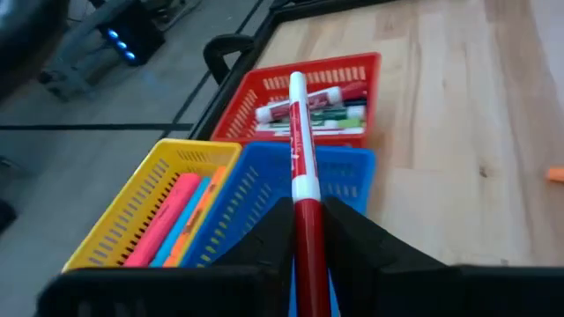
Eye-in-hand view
1. Is the gripper to the left of the pink marker at [331, 96] in the image? (yes/no)
yes
2. In the picture from the camera on the wrist, what's the up/down difference between the red marker at [312, 283] and the gripper's direction line?
down by 0.004 m
3. how much further does the gripper need to advance to be level with the pink marker at [331, 96]
0.204 m
